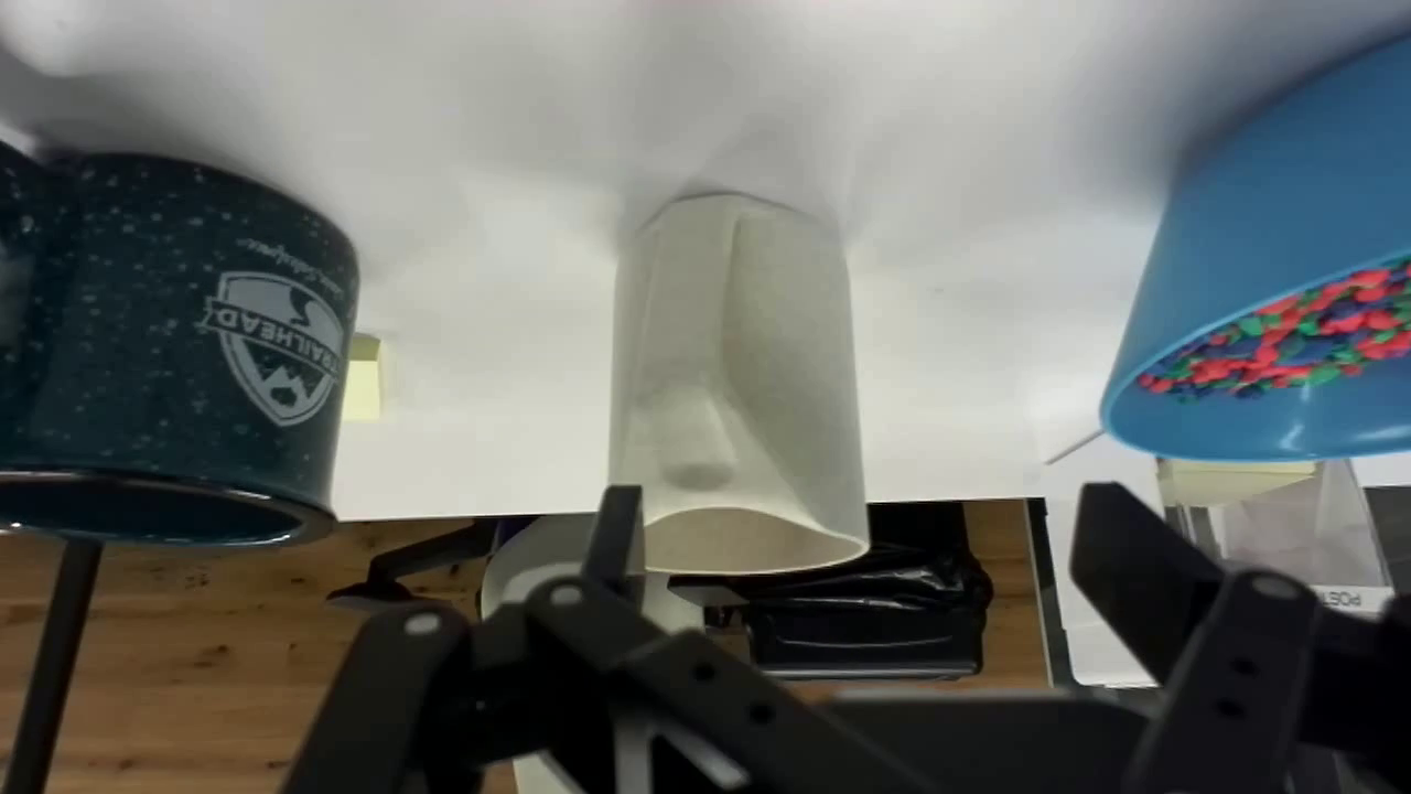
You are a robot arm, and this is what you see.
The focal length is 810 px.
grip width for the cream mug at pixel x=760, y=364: 7cm
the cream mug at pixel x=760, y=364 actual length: 13cm
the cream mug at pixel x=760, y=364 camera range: 20cm
